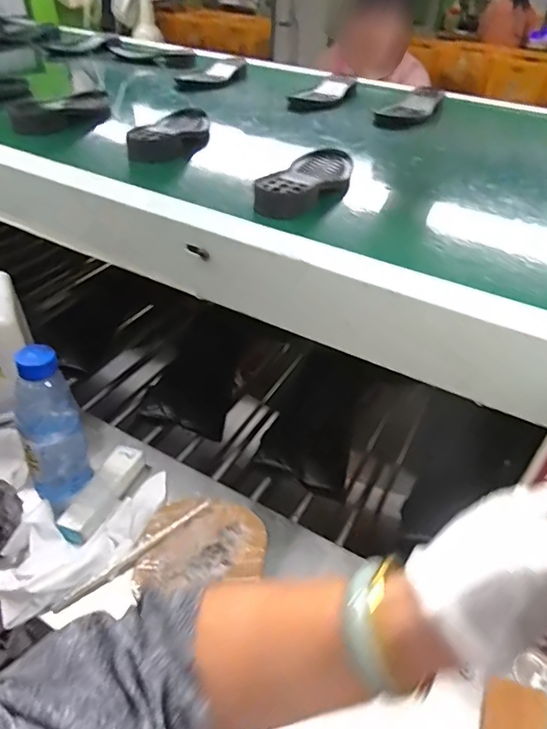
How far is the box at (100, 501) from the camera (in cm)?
61.3
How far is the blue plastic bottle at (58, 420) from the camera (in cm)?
57.3
